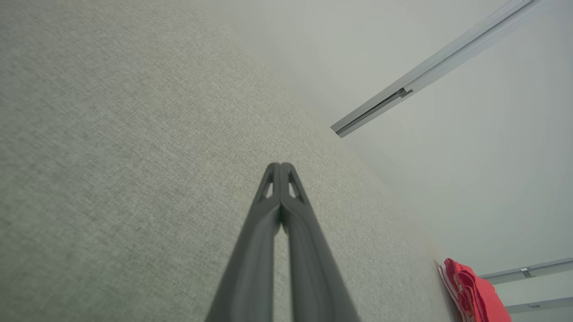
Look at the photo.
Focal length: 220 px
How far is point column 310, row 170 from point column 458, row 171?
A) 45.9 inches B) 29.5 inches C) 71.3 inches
B
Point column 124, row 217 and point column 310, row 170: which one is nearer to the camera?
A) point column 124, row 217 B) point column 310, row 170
A
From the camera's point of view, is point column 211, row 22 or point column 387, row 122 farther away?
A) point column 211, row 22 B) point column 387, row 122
B
